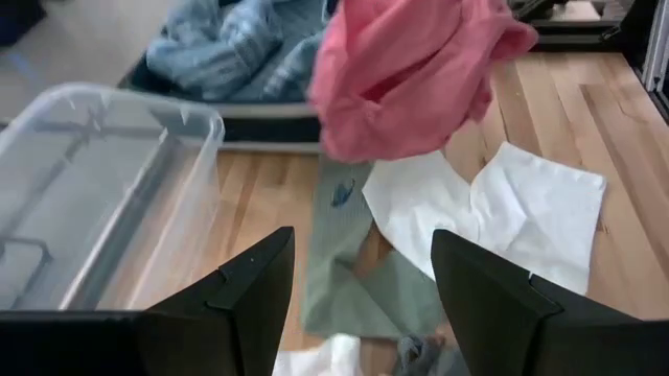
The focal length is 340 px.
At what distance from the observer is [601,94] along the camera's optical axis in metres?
0.544

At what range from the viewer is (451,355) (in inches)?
12.22

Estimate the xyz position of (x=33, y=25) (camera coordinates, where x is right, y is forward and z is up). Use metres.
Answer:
(-2.350, 2.601, 1.278)

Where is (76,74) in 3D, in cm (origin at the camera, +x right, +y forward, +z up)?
(-169.5, 217.8, 75.4)

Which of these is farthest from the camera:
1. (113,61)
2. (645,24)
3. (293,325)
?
(113,61)

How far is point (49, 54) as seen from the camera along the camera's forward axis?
2340 millimetres

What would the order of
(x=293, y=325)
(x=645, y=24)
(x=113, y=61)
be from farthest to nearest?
(x=113, y=61), (x=645, y=24), (x=293, y=325)

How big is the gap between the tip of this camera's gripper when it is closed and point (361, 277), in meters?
0.293

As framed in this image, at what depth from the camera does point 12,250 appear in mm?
363

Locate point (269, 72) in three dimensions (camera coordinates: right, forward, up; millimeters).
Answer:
(-90, 448, 156)

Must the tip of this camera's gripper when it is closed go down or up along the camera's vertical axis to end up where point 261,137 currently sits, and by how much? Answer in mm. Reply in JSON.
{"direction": "up", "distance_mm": 98}

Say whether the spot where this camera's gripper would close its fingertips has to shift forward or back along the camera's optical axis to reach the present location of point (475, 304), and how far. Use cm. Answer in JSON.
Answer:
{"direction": "back", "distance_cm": 3.0}

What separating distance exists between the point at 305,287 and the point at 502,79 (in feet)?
1.587

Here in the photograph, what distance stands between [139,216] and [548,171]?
56.0 centimetres

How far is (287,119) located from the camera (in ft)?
1.552

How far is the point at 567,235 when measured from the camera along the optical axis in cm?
40.0

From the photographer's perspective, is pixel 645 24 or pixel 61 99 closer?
pixel 61 99

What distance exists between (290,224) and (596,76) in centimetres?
57.2

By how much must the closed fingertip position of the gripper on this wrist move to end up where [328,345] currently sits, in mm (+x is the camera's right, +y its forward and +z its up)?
(-19, 235, -139)

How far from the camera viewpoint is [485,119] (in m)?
0.529

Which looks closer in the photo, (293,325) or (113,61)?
(293,325)

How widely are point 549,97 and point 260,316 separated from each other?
0.625 m

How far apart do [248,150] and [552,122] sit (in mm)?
471

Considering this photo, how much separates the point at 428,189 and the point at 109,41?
284.3 centimetres

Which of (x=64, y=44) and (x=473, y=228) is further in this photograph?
(x=64, y=44)

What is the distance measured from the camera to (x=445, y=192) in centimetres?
44.3

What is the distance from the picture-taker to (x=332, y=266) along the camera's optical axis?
401 millimetres
